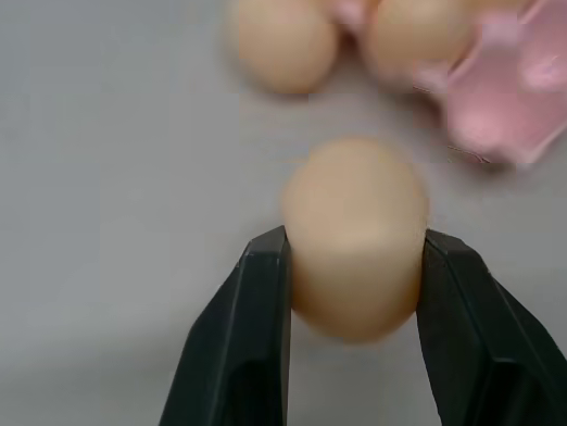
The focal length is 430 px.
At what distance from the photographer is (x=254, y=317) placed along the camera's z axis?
0.068 m

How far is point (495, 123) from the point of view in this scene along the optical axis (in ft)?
0.564

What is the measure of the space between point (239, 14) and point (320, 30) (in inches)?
1.20

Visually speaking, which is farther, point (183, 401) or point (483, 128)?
point (483, 128)

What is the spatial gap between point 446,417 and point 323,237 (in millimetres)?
39

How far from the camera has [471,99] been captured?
0.170 metres

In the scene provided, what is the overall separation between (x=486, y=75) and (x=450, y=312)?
5.12 inches

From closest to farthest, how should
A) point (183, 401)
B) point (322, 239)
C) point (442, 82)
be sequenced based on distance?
point (183, 401)
point (322, 239)
point (442, 82)

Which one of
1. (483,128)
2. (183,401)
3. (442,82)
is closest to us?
(183,401)

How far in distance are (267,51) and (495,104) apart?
0.095 m

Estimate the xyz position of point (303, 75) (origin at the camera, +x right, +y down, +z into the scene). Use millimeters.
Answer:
(8, -53, 164)

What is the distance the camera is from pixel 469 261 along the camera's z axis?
0.076 m

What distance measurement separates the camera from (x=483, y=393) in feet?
0.208

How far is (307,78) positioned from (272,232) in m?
0.089

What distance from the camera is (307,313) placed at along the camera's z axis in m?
0.091

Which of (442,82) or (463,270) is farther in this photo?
(442,82)

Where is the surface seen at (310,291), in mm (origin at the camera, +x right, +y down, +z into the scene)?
(6, 16, 88)

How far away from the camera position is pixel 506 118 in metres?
0.171

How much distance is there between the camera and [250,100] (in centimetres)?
17.5

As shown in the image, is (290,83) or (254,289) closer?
(254,289)

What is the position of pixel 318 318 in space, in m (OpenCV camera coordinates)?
(0.008, 0.022, 0.090)

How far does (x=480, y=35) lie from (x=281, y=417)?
15.7cm

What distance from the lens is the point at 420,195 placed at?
92mm
